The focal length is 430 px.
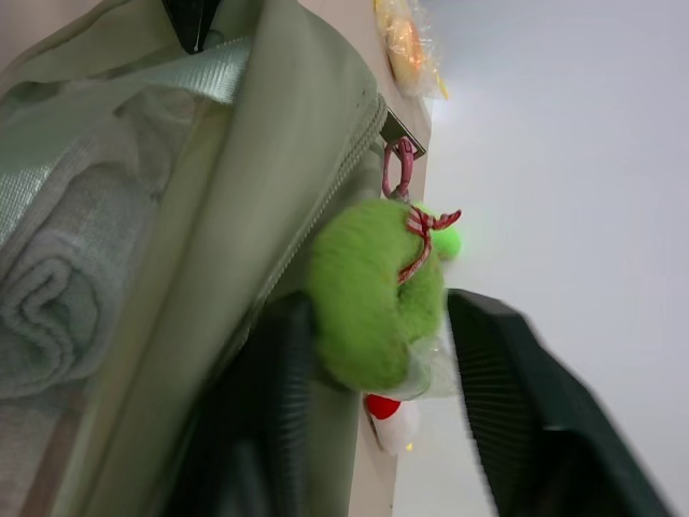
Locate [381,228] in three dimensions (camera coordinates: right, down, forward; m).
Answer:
(0.010, -0.008, 0.104)

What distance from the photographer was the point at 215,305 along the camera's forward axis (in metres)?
0.074

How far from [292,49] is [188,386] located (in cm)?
7.6

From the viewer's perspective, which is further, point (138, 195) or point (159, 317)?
point (138, 195)

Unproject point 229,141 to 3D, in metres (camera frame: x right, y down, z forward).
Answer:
(-0.024, -0.025, 0.089)

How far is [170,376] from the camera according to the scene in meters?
0.070

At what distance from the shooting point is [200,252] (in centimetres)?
7.6

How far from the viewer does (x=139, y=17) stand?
13.1 cm

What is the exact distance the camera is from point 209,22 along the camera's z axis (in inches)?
4.54

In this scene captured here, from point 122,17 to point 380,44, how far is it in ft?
1.847

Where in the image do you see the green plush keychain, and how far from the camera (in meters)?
(371, 290), 0.094 meters

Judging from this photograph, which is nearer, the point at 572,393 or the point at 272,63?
the point at 572,393

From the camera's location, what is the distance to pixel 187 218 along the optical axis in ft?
0.286

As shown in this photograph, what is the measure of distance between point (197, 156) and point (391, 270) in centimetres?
5.1

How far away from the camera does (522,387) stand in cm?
6.5

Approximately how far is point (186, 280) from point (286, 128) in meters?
0.037

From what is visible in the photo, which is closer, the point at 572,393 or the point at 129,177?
the point at 572,393

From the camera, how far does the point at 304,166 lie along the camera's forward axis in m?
0.091
